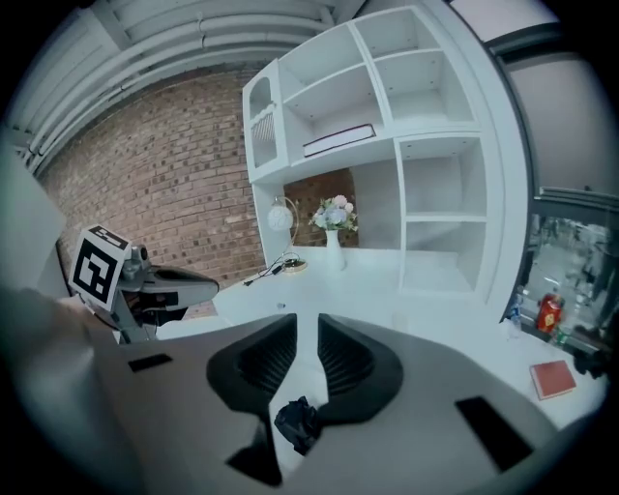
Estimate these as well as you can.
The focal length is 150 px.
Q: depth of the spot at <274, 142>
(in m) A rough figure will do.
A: ~0.59 m
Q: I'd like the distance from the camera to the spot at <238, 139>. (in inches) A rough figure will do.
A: ~34 in
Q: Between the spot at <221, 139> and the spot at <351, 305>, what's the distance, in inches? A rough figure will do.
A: ~51 in
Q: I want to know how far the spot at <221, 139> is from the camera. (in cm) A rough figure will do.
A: ~82 cm
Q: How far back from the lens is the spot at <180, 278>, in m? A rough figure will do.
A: ~0.17 m
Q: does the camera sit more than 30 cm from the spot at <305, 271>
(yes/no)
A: Yes
